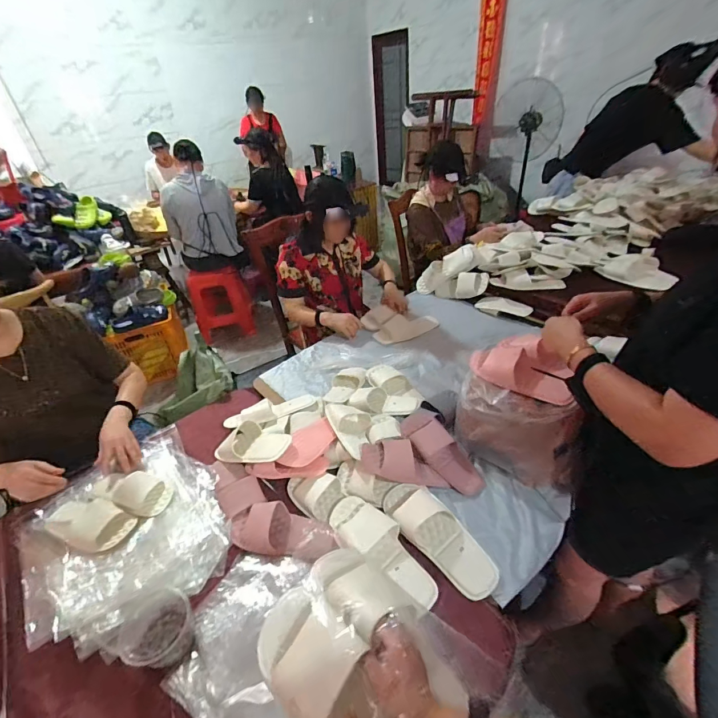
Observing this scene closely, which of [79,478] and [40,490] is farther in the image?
[79,478]

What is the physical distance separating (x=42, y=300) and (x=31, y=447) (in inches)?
44.50

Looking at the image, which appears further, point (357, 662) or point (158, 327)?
point (158, 327)

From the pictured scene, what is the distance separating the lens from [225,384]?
119.3 cm

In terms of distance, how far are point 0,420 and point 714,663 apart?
1.923 m

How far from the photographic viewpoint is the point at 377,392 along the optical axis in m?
1.064

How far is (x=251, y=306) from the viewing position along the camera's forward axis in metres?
2.364

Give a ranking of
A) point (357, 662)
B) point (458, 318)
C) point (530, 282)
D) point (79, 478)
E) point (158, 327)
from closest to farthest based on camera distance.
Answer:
point (357, 662) → point (79, 478) → point (530, 282) → point (458, 318) → point (158, 327)

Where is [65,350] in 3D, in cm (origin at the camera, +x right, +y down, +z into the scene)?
(-81.1, -2.4, 103.0)

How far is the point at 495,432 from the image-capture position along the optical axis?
0.817m

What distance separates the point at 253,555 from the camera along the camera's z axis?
0.777 metres

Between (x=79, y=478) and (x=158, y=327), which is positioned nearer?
(x=79, y=478)

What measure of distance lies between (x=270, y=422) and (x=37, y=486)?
51.9 cm

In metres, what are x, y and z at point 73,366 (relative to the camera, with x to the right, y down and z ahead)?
(-0.804, 0.022, 1.047)

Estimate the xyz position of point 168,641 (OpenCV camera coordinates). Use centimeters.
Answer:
(-32.5, 48.1, 63.5)

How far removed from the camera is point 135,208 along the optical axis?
2292 mm

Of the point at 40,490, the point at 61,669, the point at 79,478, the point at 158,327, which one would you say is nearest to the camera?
the point at 61,669

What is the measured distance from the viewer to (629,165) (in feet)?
5.615

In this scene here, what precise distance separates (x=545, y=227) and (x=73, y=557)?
1.977 m

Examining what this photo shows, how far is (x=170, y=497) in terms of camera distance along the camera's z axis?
889 millimetres

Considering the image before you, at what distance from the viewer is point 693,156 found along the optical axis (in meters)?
1.373

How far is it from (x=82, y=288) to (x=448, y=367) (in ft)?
6.203

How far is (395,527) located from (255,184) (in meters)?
2.243
